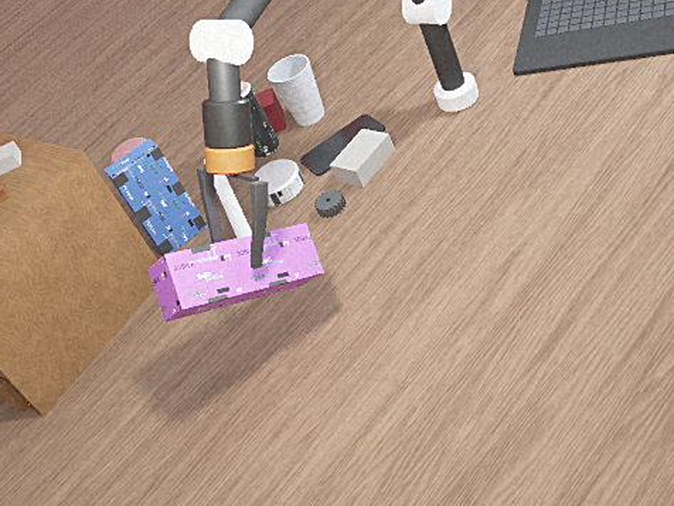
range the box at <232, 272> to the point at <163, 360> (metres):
0.28
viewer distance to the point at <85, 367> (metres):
1.48
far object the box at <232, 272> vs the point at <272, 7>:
point at <272, 7>
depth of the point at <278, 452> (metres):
1.24
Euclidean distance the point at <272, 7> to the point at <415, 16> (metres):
0.68
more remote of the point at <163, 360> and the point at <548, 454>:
point at <163, 360>
